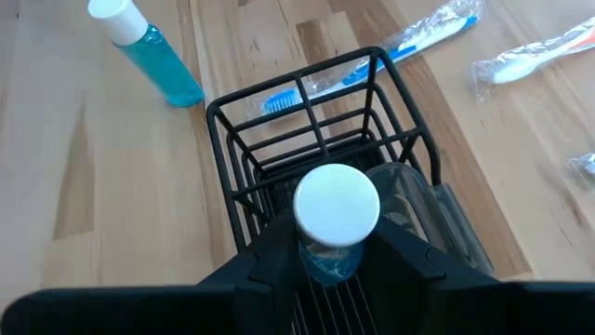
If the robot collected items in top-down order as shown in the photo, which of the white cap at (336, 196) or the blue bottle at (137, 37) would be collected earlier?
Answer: the blue bottle
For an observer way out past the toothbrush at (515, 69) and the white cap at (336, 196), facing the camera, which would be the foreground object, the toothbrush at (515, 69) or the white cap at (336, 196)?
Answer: the toothbrush
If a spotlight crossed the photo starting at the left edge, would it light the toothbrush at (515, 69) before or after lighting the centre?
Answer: after
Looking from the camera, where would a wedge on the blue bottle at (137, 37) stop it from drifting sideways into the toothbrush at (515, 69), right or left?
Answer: right
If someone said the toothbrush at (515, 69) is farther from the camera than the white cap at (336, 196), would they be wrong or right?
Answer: right
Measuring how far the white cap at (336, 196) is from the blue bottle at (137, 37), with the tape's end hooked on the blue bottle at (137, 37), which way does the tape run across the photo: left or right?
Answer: right
